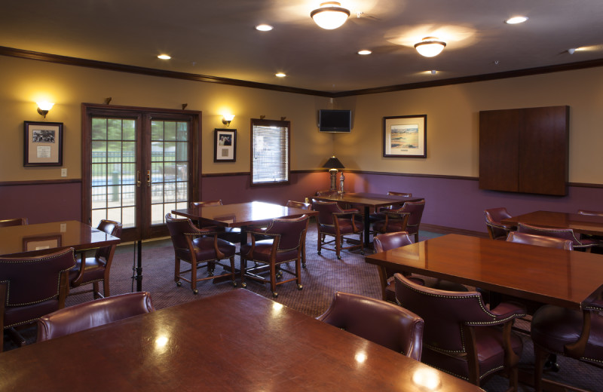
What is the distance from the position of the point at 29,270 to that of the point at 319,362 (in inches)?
85.7

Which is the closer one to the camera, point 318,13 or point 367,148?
point 318,13

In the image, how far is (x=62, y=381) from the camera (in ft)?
3.96

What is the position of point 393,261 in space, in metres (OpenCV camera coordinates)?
(0.56, 0.40, 2.64)

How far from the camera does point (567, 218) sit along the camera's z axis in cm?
445

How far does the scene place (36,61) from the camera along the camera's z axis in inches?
227

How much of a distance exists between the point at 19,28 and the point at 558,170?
7198mm

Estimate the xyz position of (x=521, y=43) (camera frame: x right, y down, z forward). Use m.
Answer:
(2.66, -1.85, 5.23)

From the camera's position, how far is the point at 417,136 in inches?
322

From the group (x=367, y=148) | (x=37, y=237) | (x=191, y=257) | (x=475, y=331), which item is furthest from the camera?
(x=367, y=148)

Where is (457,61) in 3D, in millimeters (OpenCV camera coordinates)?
(2247, -1942, 6230)

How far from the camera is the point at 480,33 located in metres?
4.84

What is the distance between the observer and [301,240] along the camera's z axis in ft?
15.7

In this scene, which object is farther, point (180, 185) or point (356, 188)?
point (356, 188)

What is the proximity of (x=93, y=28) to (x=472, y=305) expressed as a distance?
15.3 feet

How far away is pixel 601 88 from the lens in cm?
606

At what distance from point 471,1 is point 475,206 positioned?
433cm

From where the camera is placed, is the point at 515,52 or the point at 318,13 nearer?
the point at 318,13

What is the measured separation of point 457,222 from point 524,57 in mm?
2968

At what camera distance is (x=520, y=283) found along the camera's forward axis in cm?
219

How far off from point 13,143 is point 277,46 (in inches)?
145

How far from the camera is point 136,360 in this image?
1341 mm

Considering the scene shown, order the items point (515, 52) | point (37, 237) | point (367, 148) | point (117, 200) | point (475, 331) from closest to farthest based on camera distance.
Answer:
point (475, 331) → point (37, 237) → point (515, 52) → point (117, 200) → point (367, 148)
